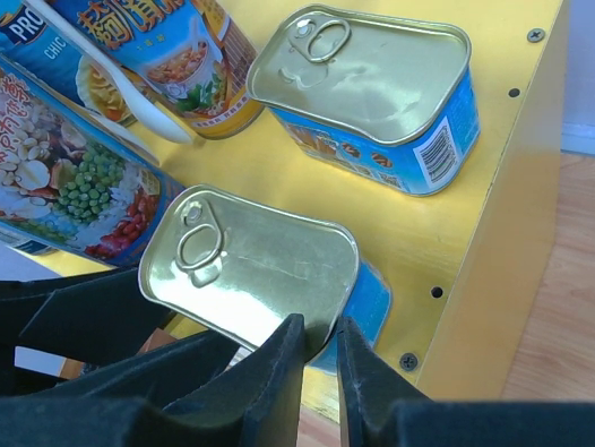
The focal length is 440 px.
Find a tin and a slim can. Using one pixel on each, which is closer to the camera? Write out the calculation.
Tin: pixel (369, 91), depth ≈ 17.7 cm
Slim can: pixel (182, 45), depth ≈ 21.4 cm
Compare the depths: 17.7 < 21.4
Closer to the camera: tin
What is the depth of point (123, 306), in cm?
21.7
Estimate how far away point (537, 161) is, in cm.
26.9
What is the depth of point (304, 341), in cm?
14.9
